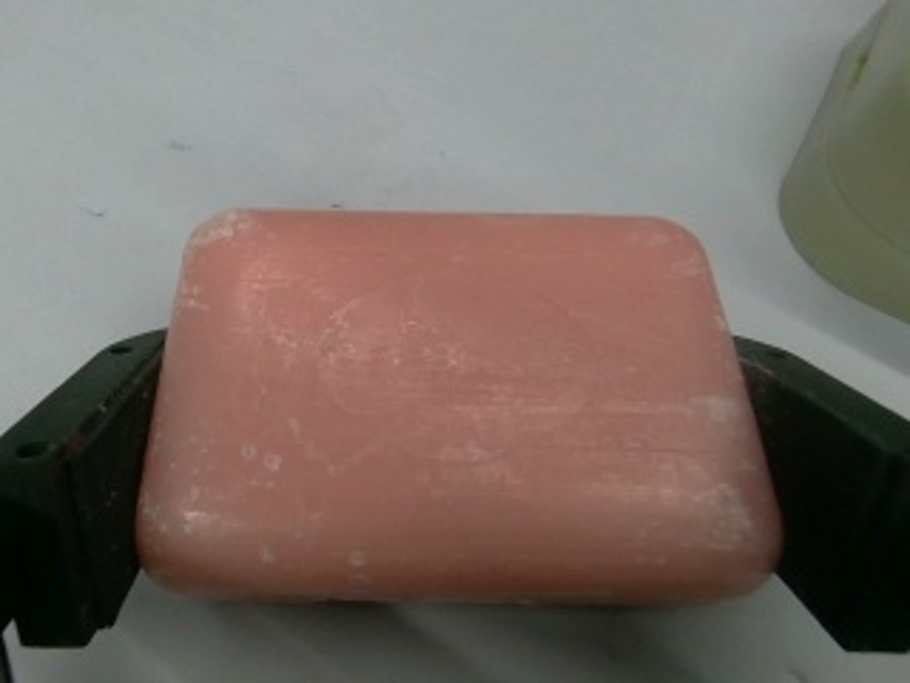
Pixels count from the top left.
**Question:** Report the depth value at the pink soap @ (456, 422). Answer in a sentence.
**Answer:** That's 0.070 metres.

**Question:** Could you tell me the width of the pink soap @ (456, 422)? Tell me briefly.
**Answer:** Maybe 0.049 metres.

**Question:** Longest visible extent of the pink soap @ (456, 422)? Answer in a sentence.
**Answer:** It's 0.071 metres long.

